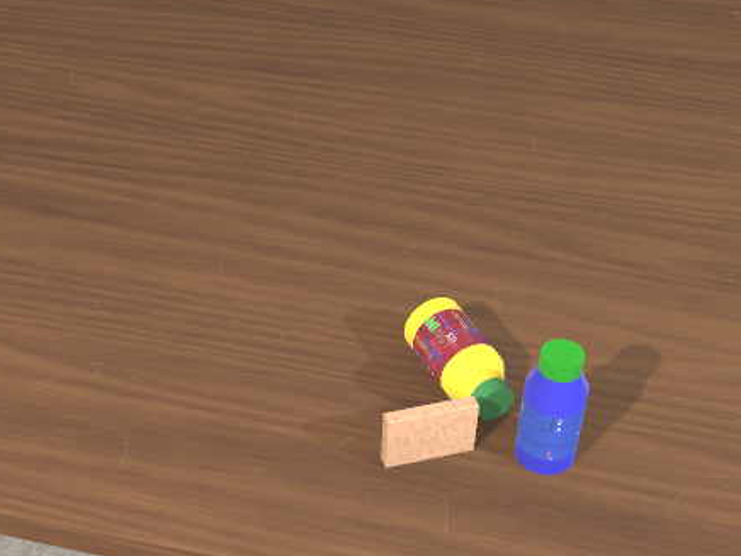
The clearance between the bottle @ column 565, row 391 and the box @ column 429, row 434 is 3.0 centimeters.
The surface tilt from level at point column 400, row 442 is 90°.
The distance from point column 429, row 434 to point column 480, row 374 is 6.4 centimeters.
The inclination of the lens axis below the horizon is 39°.
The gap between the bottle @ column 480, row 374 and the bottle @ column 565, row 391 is 1.7 centimeters.
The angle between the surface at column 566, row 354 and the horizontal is 0°.
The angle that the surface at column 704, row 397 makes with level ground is 0°.
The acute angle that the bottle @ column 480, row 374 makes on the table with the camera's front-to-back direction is 28°.
